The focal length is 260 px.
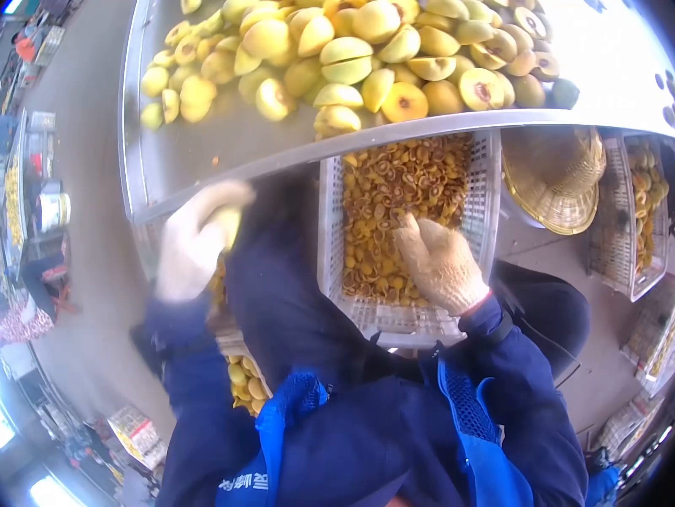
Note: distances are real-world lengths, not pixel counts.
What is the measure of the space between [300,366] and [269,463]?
225 millimetres

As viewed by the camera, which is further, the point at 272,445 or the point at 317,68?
the point at 317,68

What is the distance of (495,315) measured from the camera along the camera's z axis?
10.85 inches

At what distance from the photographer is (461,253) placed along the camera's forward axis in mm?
288

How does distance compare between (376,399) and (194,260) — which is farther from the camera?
(376,399)

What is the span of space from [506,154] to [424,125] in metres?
0.287

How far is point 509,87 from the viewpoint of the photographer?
0.844ft

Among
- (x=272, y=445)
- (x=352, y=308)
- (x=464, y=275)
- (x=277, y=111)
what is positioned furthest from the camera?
(x=352, y=308)

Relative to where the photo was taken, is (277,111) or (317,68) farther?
(277,111)

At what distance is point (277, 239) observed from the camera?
446 mm

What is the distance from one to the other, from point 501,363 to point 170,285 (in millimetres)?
408

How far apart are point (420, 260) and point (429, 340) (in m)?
0.315

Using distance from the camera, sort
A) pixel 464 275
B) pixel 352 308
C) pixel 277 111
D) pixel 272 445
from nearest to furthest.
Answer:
pixel 272 445, pixel 464 275, pixel 277 111, pixel 352 308

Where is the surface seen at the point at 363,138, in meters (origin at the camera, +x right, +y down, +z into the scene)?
(0.033, -0.141, 0.298)

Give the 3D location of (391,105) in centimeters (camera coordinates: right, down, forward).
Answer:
(7.5, -19.7, 30.4)

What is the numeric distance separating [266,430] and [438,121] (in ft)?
1.312

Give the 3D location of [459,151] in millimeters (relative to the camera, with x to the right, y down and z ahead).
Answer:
(291, -238, 531)

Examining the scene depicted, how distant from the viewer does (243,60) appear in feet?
0.884

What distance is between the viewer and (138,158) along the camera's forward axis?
1.308 feet

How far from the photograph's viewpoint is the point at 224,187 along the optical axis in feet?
0.858

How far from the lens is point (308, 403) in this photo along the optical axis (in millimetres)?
366

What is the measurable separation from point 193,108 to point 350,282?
60.0 centimetres

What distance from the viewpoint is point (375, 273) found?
71.1 cm
